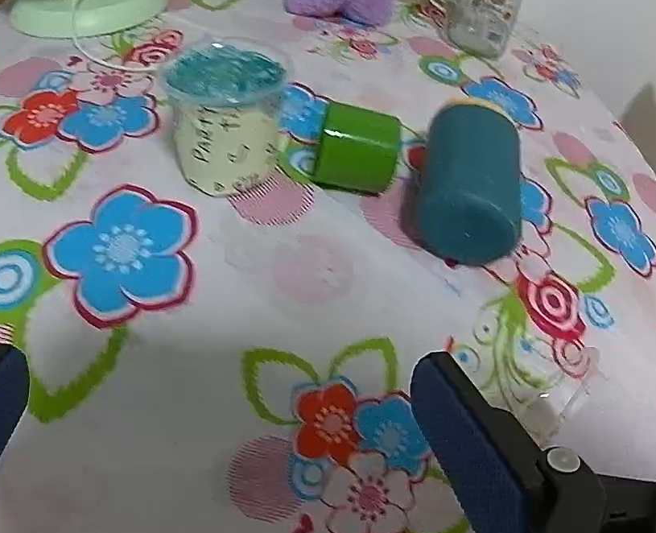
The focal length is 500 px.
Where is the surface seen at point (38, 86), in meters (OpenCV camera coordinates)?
(-0.229, -0.144, 0.329)

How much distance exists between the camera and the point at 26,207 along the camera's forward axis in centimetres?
25.4

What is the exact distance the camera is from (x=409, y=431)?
0.733 ft

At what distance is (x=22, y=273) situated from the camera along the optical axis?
226 millimetres

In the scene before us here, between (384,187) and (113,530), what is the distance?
0.24 metres

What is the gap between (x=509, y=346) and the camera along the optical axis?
0.869 feet

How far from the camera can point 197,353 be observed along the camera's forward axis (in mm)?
226

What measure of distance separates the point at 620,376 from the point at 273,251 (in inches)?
9.09

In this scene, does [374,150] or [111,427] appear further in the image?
[374,150]

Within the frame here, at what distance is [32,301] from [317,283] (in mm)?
150

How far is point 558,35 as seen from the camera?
0.65 meters

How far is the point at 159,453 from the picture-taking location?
191 millimetres

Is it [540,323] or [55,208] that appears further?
[540,323]

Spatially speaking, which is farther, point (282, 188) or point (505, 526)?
point (282, 188)

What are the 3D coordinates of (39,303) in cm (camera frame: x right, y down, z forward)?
(-14.4, 2.2, 21.9)

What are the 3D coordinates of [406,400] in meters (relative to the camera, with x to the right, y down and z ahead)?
(0.040, 0.065, 0.233)

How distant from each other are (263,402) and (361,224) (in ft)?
0.42

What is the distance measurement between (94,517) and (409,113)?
1.173 ft

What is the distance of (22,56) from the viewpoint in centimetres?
35.2

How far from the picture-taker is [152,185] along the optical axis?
28.6 centimetres

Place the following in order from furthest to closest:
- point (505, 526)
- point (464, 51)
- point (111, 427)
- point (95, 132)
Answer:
point (464, 51)
point (95, 132)
point (111, 427)
point (505, 526)

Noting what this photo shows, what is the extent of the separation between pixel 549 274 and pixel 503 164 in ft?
0.27

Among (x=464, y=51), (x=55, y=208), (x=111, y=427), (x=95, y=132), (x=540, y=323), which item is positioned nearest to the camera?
(x=111, y=427)
